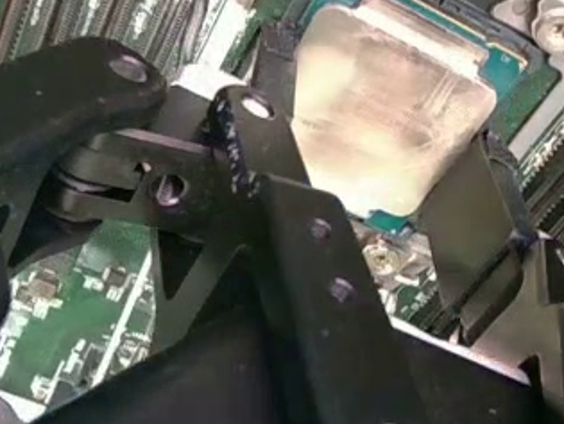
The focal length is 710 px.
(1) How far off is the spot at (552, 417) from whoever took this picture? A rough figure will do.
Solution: 84 mm
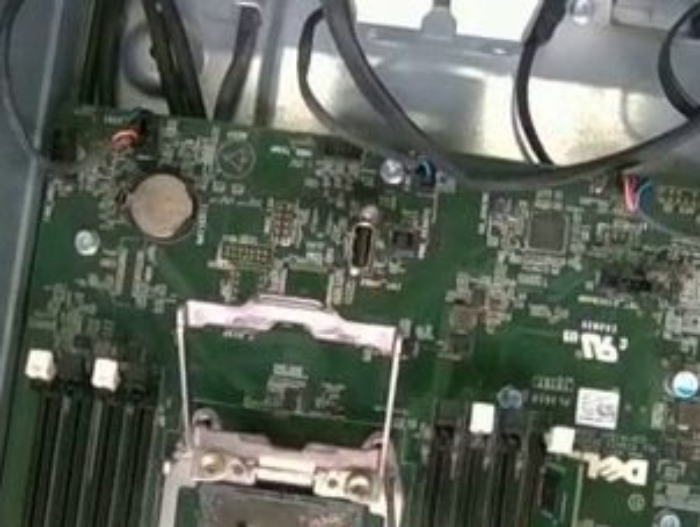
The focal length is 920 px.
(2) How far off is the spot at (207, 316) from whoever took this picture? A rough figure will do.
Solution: 294 mm
